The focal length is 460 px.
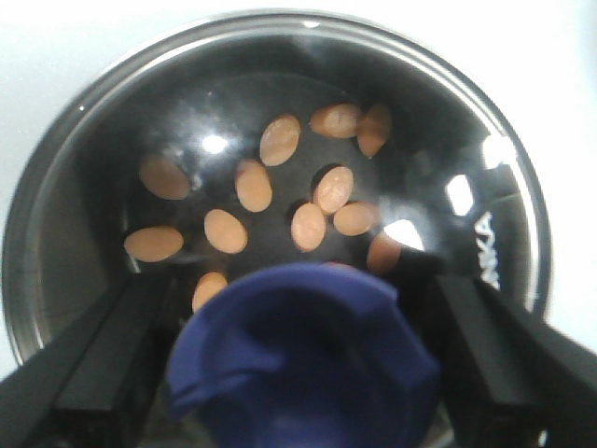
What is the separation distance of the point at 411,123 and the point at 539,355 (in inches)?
5.75

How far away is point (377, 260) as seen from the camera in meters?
0.232

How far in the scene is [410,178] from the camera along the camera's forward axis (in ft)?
0.733

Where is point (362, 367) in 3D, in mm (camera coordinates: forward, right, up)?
(95, 13, -33)

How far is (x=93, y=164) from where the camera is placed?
0.540 ft

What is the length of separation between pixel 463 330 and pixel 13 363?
0.225 meters

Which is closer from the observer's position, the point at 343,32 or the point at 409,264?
the point at 343,32

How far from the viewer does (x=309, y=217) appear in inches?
8.78

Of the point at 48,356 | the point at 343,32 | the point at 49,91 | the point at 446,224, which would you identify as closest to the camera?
the point at 48,356

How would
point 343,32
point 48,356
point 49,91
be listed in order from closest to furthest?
point 48,356 < point 343,32 < point 49,91

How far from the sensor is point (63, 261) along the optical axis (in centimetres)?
15.6

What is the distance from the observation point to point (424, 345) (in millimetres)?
106

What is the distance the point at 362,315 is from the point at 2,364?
0.214 meters

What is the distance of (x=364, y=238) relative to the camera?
229 millimetres

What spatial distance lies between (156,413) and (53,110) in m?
0.163

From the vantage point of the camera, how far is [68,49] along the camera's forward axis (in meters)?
0.202

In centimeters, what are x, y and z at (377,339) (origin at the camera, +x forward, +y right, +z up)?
(9.3, 1.6, -2.7)

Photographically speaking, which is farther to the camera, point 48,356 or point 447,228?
point 447,228

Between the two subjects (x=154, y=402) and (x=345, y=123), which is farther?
(x=345, y=123)

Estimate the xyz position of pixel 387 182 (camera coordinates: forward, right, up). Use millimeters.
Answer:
(224, 43, 11)

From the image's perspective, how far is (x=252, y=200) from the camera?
218mm

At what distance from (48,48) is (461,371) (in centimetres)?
20.5

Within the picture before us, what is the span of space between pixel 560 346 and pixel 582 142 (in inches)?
7.77
